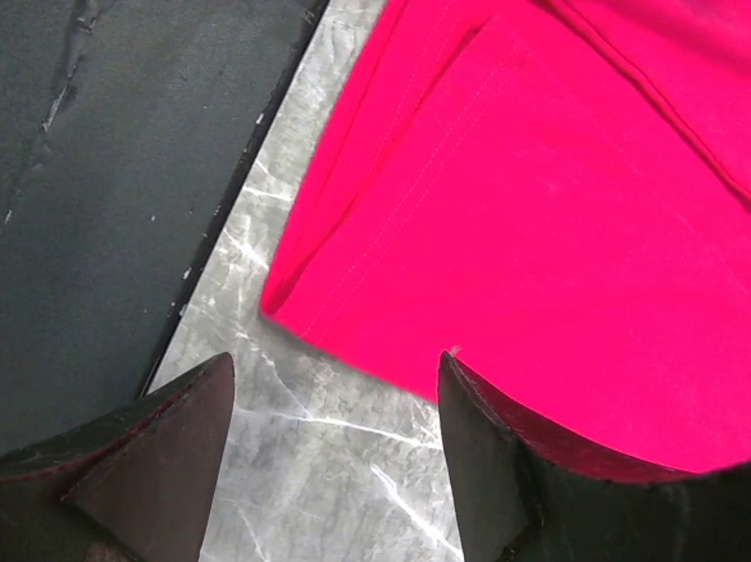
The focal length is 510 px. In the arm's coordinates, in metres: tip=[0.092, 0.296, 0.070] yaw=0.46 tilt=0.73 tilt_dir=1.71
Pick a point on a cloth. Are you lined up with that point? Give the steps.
Cloth: pixel (524, 192)
Where the gripper would land, going straight down: (303, 328)
Offset right in the image ~ 0.100 m
Offset up in the image ~ 0.052 m
Image right, in the arm's axes = (cos(yaw), sin(yaw)) = (cos(0.46), sin(0.46)) = (0.896, 0.444)
Image up, in the arm's axes = (-sin(yaw), cos(yaw)) = (-0.444, 0.896)
Move = offset right * image right + offset up * image up = 0.100 * (0.896, 0.444) + 0.052 * (-0.444, 0.896) = (0.067, 0.091) m
Target = tip + move = (0.092, 0.296) + (0.067, 0.091) = (0.159, 0.387) m
Length of the move = sqrt(0.067**2 + 0.091**2) = 0.113 m
Lined up (within 0.02 m)? 0.113 >= 0.02, so no
